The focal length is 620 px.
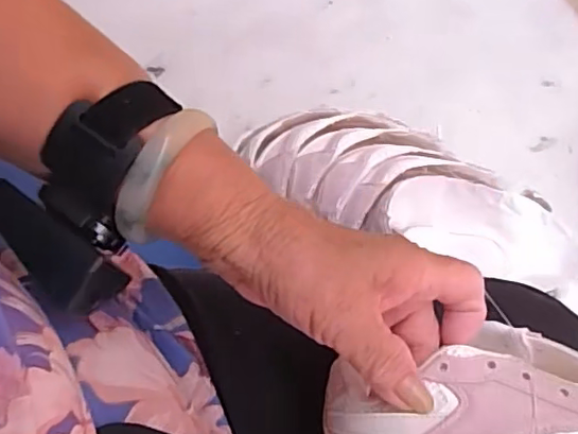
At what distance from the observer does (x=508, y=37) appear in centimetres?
88.1

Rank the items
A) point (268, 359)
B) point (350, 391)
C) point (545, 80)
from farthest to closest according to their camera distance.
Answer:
point (545, 80) > point (268, 359) > point (350, 391)

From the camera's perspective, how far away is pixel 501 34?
2.899ft

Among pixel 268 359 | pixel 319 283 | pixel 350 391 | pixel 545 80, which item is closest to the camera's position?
pixel 319 283

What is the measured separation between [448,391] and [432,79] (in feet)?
2.252

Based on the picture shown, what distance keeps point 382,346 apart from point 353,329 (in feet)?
0.056

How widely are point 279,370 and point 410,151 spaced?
0.942 feet

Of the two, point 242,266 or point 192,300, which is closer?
point 242,266

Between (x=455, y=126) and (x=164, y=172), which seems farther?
(x=455, y=126)

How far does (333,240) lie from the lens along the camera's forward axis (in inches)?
10.32

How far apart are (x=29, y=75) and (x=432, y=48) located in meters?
0.724

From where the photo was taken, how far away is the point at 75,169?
0.917 feet

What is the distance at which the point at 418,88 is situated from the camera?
0.879 meters

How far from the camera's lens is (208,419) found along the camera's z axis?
0.349 m

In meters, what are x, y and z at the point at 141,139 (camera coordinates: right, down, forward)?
(-0.061, -0.033, 0.270)

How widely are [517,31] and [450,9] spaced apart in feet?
0.348

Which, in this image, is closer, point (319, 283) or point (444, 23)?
point (319, 283)

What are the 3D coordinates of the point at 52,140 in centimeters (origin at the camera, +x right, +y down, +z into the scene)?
(-9.9, -3.2, 27.7)

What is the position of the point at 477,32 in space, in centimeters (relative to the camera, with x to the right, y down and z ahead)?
(28.0, -27.4, 89.0)

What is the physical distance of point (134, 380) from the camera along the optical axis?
31.3cm

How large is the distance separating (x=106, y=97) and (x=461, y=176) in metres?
0.391

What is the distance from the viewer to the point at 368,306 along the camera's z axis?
257 millimetres

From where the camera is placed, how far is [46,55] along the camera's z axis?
27.4 cm
